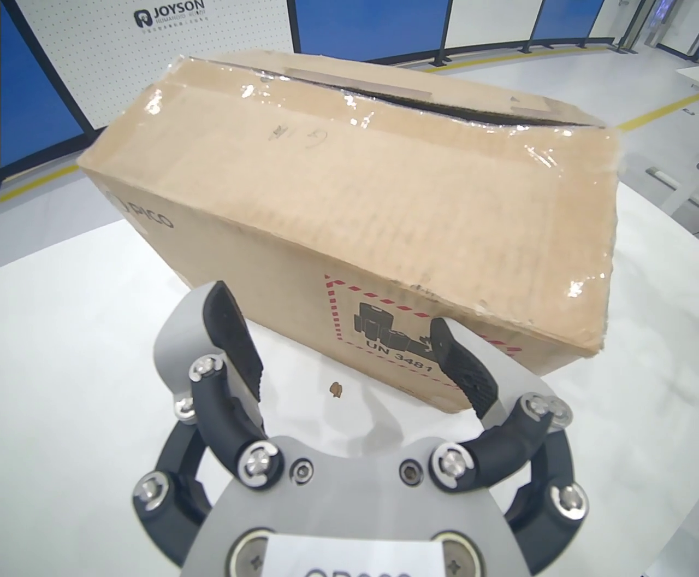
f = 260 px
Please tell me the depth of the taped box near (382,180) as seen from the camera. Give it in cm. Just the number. 12.5
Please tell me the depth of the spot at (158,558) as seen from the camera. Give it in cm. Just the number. 17.3
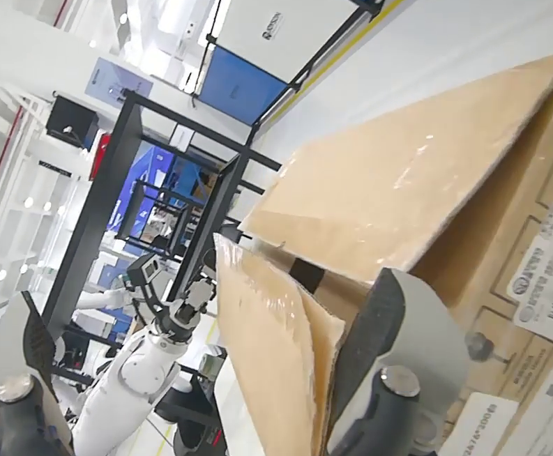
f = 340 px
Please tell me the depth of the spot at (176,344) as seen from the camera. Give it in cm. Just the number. 55.1
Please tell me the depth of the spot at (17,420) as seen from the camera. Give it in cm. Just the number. 6.1
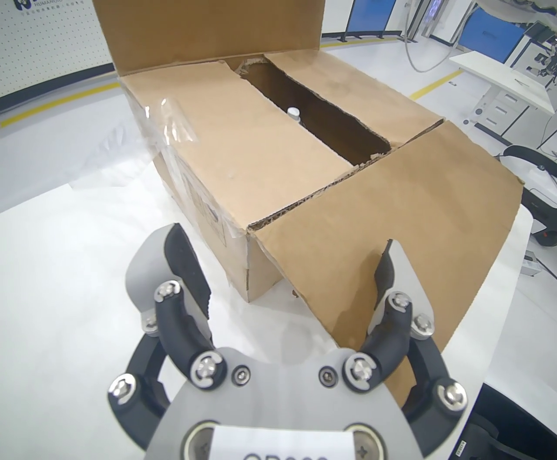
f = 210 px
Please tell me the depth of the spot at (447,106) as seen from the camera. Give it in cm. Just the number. 230.6
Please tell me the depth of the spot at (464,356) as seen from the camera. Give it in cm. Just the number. 25.6
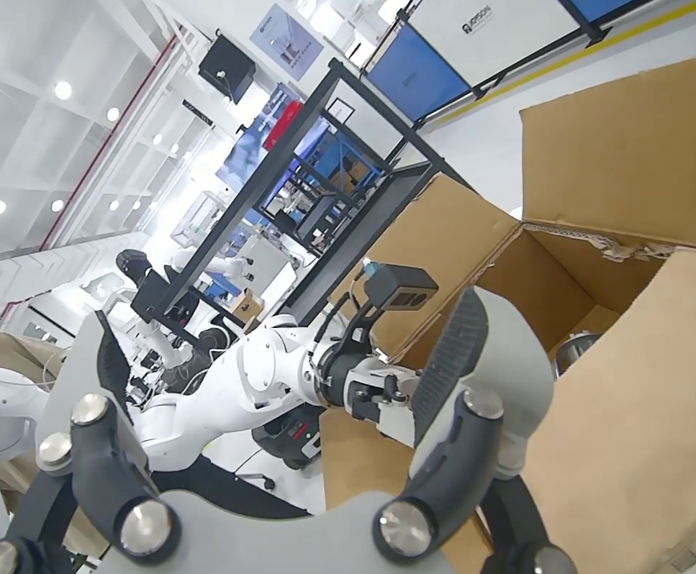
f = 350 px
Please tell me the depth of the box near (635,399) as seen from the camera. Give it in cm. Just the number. 22.9
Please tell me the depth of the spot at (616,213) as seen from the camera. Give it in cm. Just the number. 30.0
